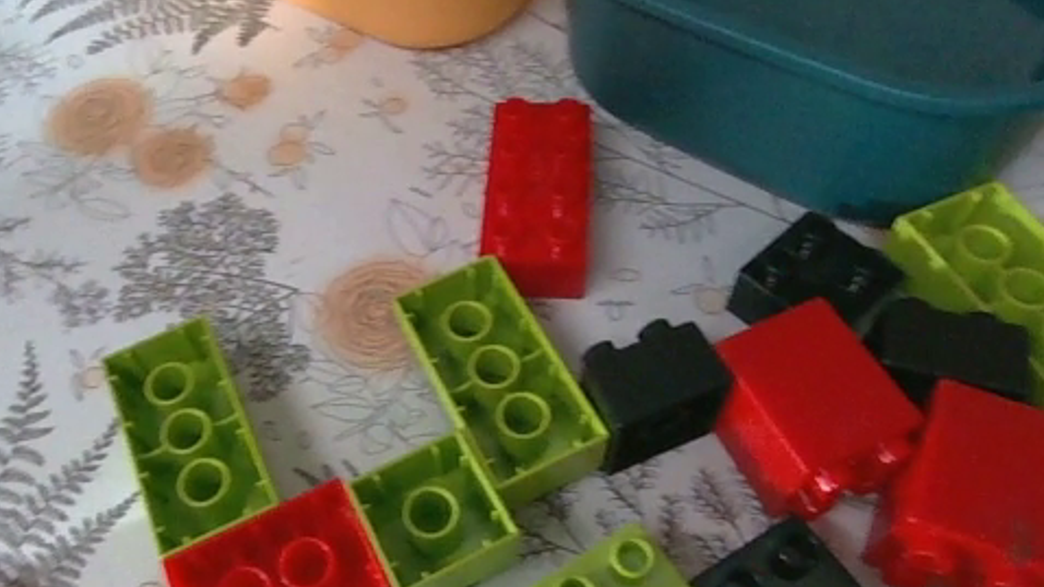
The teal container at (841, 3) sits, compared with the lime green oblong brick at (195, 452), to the right in the photo.
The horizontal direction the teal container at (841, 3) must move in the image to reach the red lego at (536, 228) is left.
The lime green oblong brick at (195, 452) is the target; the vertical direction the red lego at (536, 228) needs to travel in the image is down.
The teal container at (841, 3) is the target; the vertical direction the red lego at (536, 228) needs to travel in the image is up.
